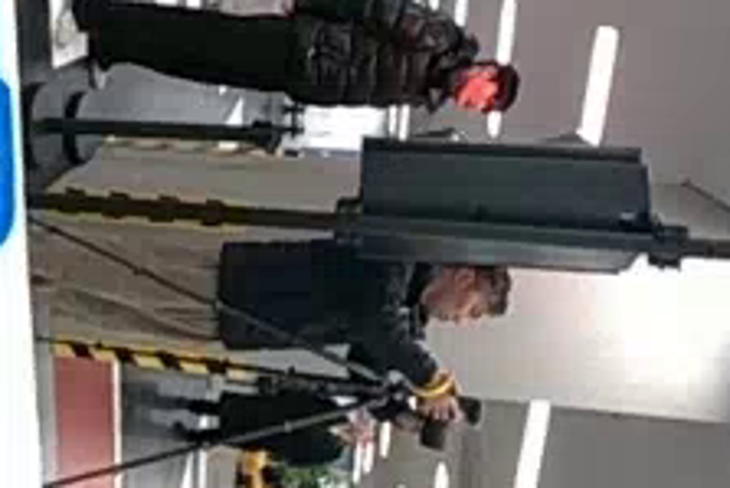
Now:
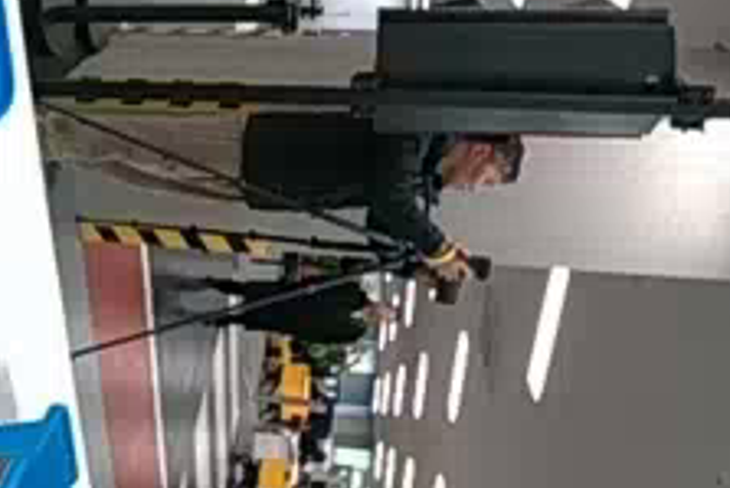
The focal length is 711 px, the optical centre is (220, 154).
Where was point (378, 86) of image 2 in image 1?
[360, 213]
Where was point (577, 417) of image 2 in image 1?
out of view
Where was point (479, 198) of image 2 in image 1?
[463, 330]
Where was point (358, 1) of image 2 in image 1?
[338, 123]
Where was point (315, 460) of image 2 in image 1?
out of view
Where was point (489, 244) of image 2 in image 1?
[474, 377]
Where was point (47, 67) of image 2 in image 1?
[33, 178]
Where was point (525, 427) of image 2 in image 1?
out of view
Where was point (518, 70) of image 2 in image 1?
[498, 203]
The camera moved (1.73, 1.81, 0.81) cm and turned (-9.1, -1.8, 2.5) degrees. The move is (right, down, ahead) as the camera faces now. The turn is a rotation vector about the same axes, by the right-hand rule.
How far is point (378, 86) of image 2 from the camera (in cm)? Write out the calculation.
Same point in image 1: (360, 213)
Lens distortion: small
With the camera's turn undone = (360, 213) rotated by (9.1, 1.8, -2.5) degrees = (383, 93)
Disparity in y = 93 - 86 = 7 px, too small to triangulate
Depth ≈ 181.6 cm
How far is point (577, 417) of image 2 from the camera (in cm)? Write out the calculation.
Same point in image 1: out of view, so can't triangulate
Depth ≈ 446.2 cm
